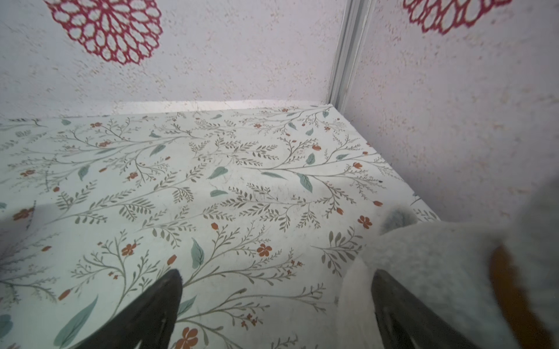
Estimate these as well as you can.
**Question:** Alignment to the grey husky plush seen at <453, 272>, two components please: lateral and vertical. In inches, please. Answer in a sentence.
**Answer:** Getting the TCP in line with the grey husky plush seen at <453, 272> takes 3.1 inches right and 0.4 inches up.

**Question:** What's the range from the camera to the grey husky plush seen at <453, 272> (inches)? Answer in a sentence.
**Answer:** The range from the camera to the grey husky plush seen at <453, 272> is 3.4 inches.

